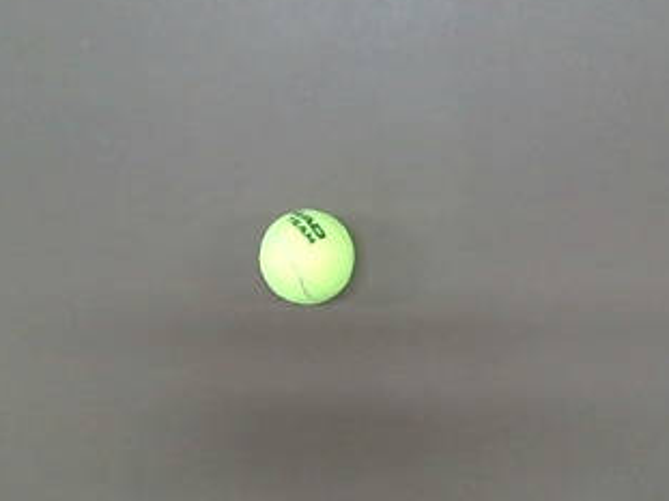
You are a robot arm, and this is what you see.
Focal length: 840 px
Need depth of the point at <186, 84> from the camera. 0.604m
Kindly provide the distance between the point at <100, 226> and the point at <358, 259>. 0.191m
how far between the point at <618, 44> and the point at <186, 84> 0.310m
